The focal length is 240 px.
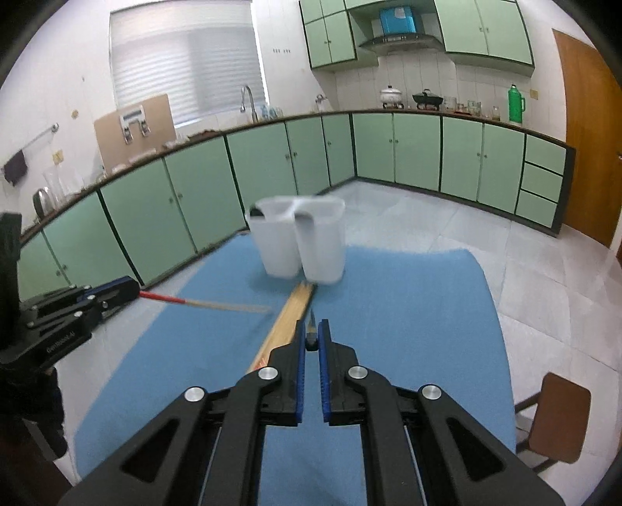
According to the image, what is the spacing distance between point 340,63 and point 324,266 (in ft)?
8.708

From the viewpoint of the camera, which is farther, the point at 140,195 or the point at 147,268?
the point at 147,268

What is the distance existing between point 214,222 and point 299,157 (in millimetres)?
851

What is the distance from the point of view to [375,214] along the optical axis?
1722 mm

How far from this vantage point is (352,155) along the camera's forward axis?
2.290m

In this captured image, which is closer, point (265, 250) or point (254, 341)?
point (254, 341)

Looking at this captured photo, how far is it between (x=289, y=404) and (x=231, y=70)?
7.975 feet

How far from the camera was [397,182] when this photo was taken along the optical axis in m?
2.135

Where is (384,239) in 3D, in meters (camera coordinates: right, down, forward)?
(0.450, -0.153, 1.418)

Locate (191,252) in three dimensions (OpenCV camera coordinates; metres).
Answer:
(-0.799, -0.080, 1.455)

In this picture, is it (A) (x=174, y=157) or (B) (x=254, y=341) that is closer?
(B) (x=254, y=341)

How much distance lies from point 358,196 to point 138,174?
68.65 inches

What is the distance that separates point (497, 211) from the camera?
4.941 ft

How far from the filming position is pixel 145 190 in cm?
108.6

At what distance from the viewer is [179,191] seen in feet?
4.104

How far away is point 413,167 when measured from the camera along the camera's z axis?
6.294ft

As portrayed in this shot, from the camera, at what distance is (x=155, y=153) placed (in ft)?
3.559

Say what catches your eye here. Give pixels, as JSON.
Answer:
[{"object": "red-ended wooden chopstick", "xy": [202, 303]}]
